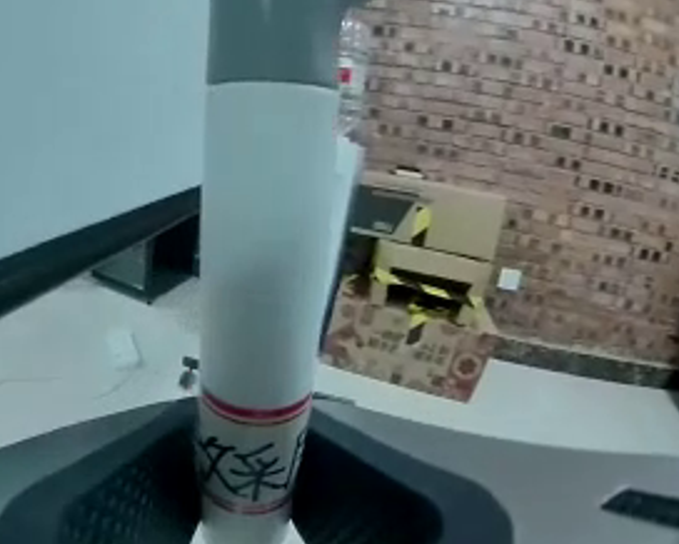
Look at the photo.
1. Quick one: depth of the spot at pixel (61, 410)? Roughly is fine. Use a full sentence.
Measured from the camera, the spot at pixel (61, 410) is 91 centimeters away.
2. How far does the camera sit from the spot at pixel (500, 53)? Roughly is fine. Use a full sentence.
The distance between the lens and the spot at pixel (500, 53) is 142 centimeters.
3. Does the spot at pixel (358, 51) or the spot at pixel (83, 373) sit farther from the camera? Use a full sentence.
Comparing the spot at pixel (83, 373) and the spot at pixel (358, 51), the more distant object is the spot at pixel (358, 51).
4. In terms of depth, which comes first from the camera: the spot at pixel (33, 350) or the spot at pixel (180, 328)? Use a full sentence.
Measured from the camera, the closer of the spot at pixel (33, 350) and the spot at pixel (180, 328) is the spot at pixel (33, 350).
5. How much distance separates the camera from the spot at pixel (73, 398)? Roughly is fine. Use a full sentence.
Looking through the camera, the spot at pixel (73, 398) is about 96 centimeters away.
